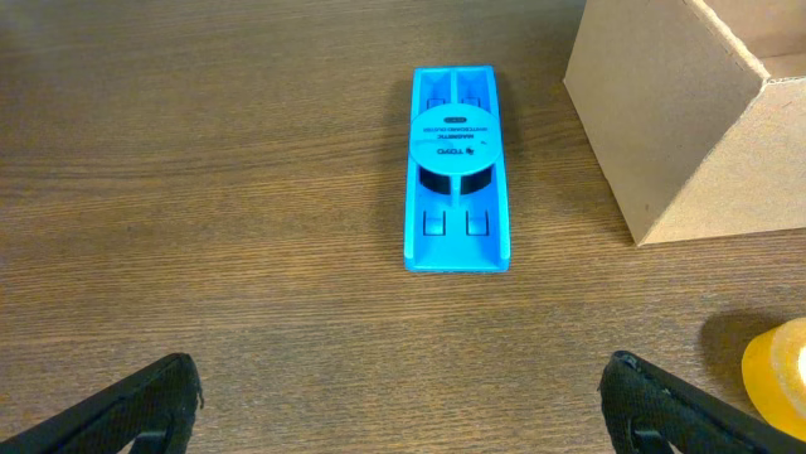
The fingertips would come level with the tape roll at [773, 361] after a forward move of 51 millimetres.
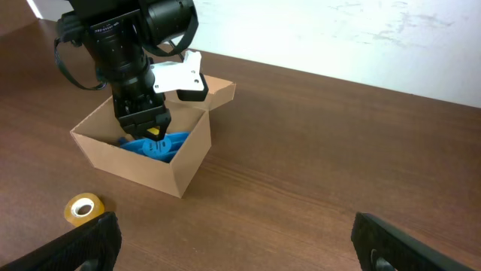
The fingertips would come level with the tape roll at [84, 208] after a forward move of 251 millimetres.
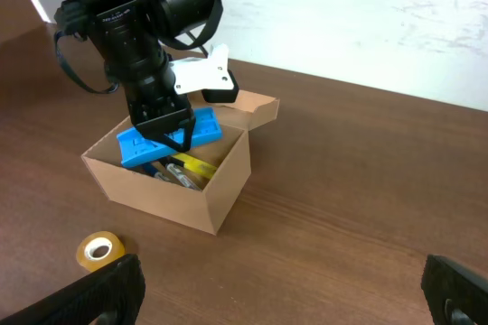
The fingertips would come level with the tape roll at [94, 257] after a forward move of 237 millimetres.
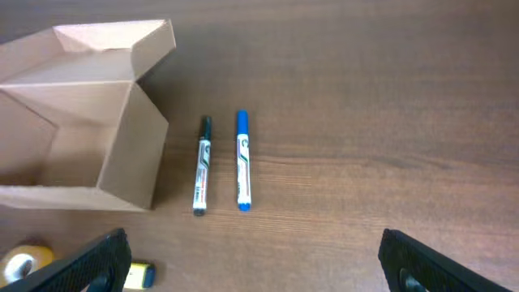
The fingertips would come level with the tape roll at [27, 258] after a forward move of 162 millimetres.
